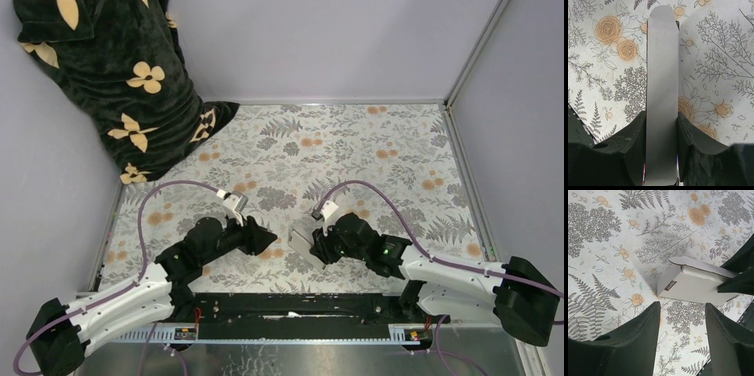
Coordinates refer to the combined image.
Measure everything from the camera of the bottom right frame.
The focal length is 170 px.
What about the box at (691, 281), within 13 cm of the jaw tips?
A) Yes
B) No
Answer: A)
